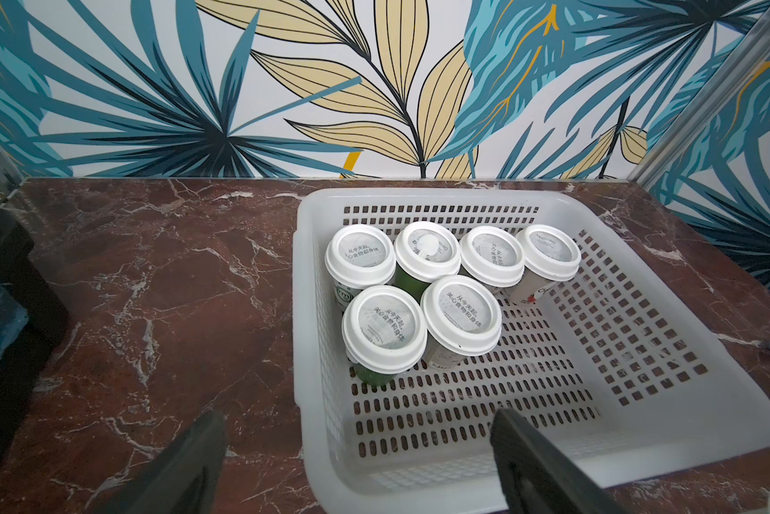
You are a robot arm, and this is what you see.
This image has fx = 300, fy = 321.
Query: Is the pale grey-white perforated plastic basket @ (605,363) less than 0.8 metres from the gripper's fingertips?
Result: Yes
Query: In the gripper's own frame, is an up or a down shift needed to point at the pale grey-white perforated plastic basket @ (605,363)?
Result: Down
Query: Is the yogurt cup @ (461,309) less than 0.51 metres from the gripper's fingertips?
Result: Yes
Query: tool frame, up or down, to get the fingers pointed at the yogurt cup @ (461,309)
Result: Down
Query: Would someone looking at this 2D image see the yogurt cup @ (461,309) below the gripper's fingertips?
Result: No
